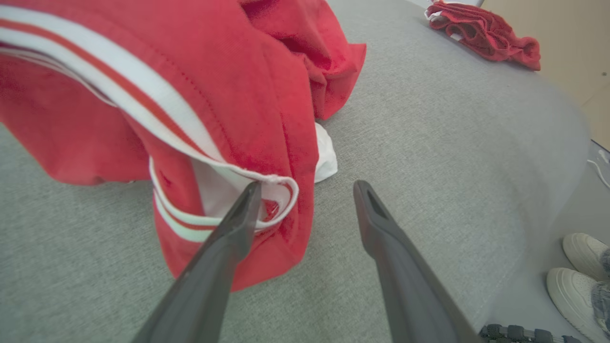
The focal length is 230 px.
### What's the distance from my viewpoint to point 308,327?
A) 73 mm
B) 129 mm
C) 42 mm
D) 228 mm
B) 129 mm

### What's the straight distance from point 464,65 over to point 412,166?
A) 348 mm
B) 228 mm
B) 228 mm

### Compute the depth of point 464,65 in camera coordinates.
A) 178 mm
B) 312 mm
B) 312 mm

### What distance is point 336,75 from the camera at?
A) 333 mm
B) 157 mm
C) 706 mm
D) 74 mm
B) 157 mm

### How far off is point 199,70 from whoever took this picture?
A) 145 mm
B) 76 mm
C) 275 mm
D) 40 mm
B) 76 mm

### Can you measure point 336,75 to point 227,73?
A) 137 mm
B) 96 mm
B) 96 mm

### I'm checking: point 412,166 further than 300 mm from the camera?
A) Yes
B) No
B) No

